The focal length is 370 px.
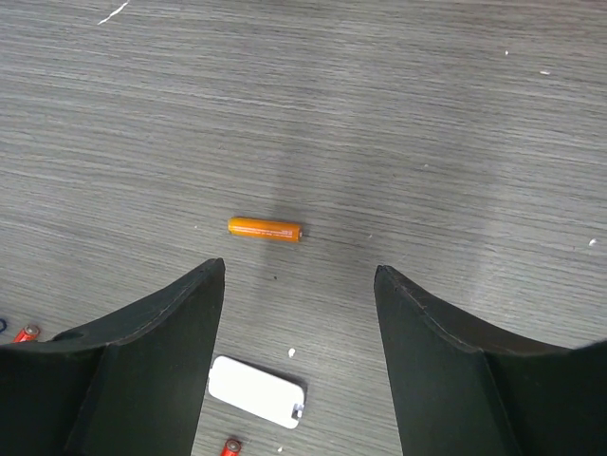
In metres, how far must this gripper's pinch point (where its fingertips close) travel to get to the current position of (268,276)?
0.075

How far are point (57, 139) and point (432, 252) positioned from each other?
24.8 centimetres

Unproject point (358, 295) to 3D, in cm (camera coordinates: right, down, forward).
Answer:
(3.1, 3.9, 21.2)

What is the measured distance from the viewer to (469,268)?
200 mm

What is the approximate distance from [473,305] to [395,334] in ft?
0.349

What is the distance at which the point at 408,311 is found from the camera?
10.1 cm

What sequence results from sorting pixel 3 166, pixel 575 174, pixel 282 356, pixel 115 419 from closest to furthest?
1. pixel 115 419
2. pixel 575 174
3. pixel 282 356
4. pixel 3 166

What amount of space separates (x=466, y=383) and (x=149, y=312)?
0.073 meters

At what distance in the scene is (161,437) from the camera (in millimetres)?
88

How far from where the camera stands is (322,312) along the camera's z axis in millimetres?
216

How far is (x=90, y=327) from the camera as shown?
82mm

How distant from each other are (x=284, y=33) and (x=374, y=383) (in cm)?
20.7

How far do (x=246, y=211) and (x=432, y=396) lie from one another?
161 millimetres

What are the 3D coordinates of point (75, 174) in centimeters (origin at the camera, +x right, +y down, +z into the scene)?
(-15.1, -3.5, 24.3)

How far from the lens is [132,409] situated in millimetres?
73

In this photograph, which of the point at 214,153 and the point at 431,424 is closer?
the point at 431,424

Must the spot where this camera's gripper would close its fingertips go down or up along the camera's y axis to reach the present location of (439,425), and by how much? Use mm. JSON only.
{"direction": "down", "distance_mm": 24}

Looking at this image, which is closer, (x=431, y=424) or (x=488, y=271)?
(x=431, y=424)

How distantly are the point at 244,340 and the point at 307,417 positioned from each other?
0.059 metres

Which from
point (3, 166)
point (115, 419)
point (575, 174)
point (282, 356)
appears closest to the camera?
point (115, 419)

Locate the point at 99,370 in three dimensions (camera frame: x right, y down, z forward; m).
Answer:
(-0.034, 0.024, 0.061)

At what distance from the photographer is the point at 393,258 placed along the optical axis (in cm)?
20.7

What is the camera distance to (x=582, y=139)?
0.187m

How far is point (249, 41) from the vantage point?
21.6cm

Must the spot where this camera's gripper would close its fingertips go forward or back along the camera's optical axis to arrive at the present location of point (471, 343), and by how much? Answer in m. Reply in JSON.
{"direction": "back", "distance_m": 0.077}

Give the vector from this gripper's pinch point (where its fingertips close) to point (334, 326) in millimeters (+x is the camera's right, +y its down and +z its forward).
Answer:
(20, 39, 66)
